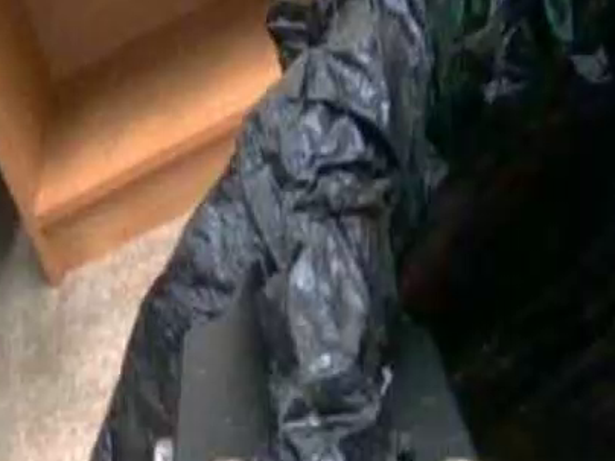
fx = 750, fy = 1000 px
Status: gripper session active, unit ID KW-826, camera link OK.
Next: depth of the surface at (251, 19) minus depth of the surface at (96, 370). I need it in meters. Answer in JSON. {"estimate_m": 0.254}
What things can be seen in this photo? There is a crinkly black plastic bag, some wooden furniture, a patch of floor and the gripper's fingers.
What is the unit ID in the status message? The unit ID is KW-826.
What's the depth of the surface at (63, 66) in this frame, in meters? Answer in JSON. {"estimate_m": 1.029}
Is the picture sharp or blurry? The picture is rather blurry, with little fine detail.
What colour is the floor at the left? The floor is a pale beige-grey.
